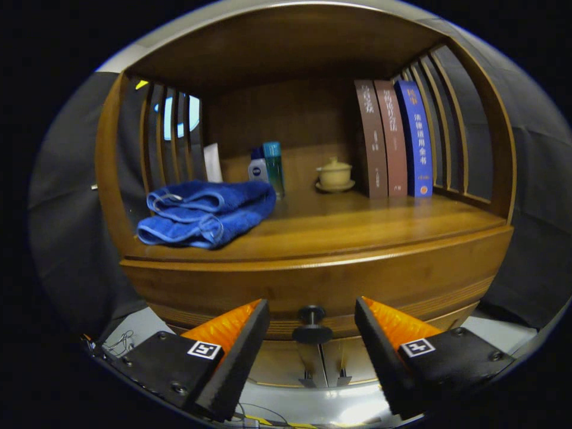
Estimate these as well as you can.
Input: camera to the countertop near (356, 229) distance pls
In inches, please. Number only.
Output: 7.9
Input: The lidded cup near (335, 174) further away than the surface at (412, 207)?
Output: yes
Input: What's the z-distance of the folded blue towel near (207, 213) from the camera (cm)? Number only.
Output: 22.7
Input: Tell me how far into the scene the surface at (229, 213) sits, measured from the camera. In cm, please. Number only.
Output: 23.9
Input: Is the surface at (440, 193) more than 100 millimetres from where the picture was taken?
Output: yes
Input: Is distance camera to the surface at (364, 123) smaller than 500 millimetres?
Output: yes
